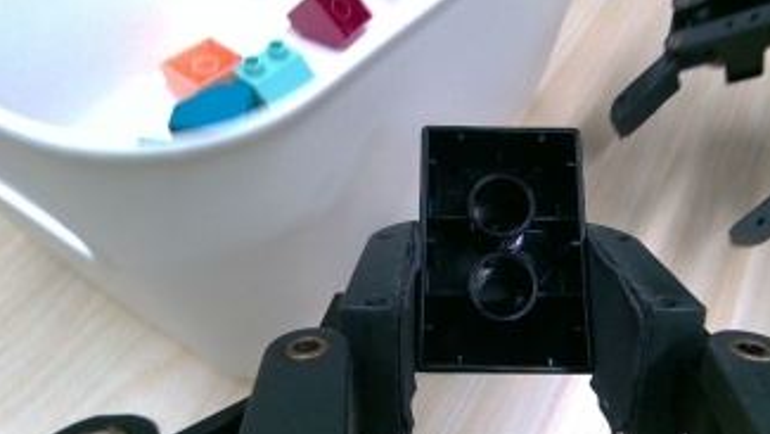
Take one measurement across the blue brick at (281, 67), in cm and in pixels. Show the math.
Actual span ≈ 2.9 cm
Opposite edges: (251, 85), (300, 56)
Span in the image = √((300 - 251)² + (85 - 56)²) = 57 px
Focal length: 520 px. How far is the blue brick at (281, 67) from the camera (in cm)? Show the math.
Depth = focal length · actual span / span in the image = 520 · 2.9 / 57 = 26.5 cm
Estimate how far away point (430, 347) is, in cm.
10.0
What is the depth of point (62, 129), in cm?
22.9
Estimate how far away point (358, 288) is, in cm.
8.1
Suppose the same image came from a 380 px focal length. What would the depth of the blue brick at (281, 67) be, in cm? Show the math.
Depth = focal length · actual span / span in the image = 380 · 2.9 / 57 = 19.3 cm
